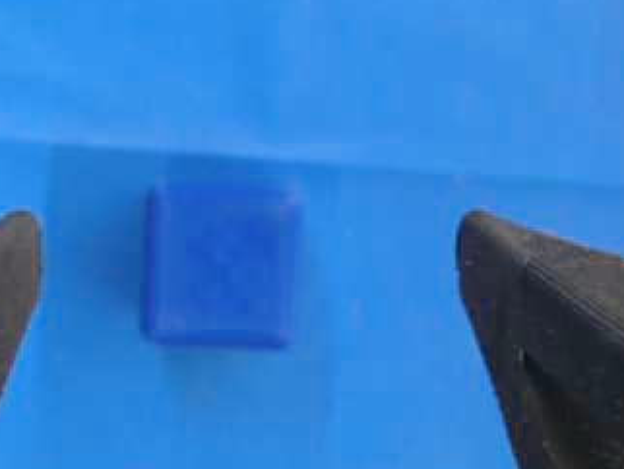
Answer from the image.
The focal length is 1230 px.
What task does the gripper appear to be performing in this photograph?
The gripper appears to be positioned to grasp an object located between its fingers.
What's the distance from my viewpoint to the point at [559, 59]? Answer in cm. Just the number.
34.4
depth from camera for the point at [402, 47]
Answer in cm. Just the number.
34.0
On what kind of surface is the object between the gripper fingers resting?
The blue block is resting on a lighter blue surface.
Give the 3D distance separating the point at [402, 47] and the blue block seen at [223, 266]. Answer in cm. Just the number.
8.4
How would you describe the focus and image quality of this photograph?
The image is somewhat blurry and of low resolution.
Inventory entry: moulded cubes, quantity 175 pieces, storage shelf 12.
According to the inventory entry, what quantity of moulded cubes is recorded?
175 pieces
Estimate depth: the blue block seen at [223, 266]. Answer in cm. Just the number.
30.2
